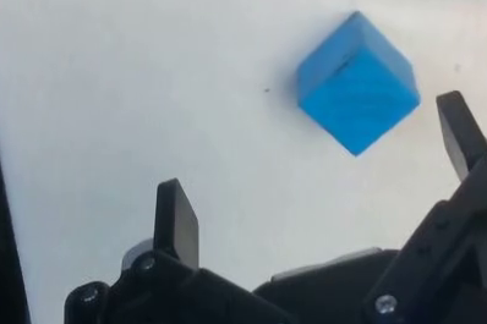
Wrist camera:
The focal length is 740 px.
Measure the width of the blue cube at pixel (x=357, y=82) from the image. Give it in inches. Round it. 3
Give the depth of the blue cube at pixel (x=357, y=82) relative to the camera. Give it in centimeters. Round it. 41
